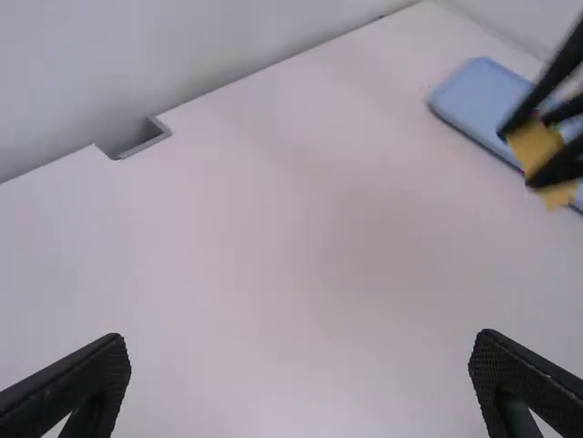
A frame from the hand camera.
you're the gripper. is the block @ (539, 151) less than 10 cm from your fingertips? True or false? False.
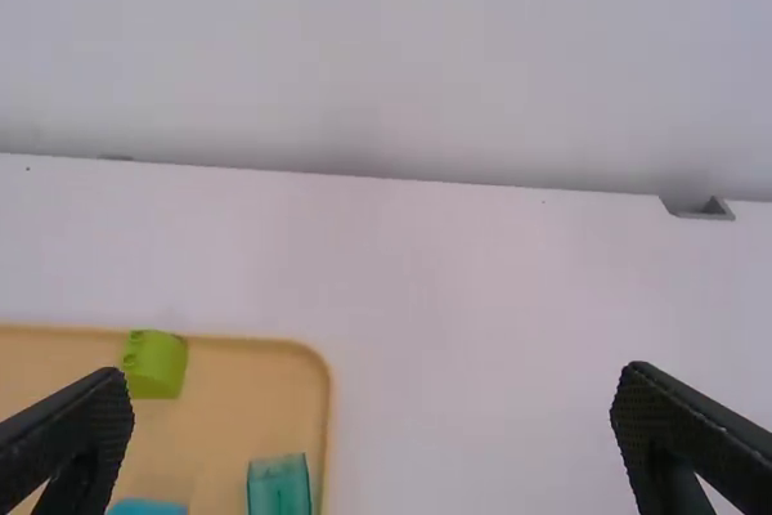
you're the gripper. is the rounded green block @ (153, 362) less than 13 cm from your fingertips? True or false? False.
